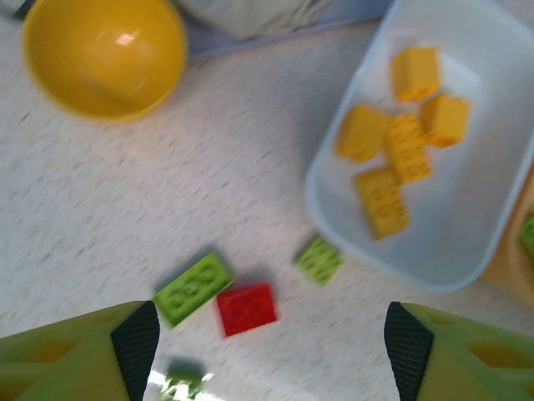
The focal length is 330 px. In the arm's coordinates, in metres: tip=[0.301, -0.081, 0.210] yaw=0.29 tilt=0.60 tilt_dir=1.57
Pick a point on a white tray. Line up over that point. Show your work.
White tray: pixel (476, 191)
Where the gripper would land: (229, 260)
Offset right in the image ≈ 0.225 m
Offset up in the image ≈ 0.063 m
Image right, in the arm's axes = (cos(yaw), sin(yaw)) = (cos(0.29), sin(0.29)) = (0.958, 0.286)
Image up, in the arm's axes = (-sin(yaw), cos(yaw)) = (-0.286, 0.958)
Move = offset right × image right + offset up × image up = 0.225 × (0.958, 0.286) + 0.063 × (-0.286, 0.958) = (0.198, 0.125) m
Target = tip + move = (0.301, -0.081) + (0.198, 0.125) = (0.499, 0.044) m
Length of the move = √(0.198² + 0.125²) = 0.234 m
Lined up before moving (within 0.02 m)? 0.234 ≥ 0.02, so no
